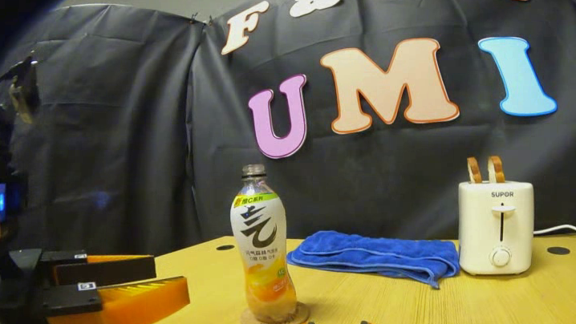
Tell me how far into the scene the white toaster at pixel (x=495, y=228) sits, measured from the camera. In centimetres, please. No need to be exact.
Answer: 28 cm
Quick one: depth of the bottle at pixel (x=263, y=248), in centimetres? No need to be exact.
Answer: 26 cm
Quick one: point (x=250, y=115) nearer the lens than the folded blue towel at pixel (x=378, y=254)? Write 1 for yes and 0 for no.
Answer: 0
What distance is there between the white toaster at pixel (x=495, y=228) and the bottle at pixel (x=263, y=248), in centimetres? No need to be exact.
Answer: 34 cm
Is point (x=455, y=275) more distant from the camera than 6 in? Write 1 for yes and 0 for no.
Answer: 1
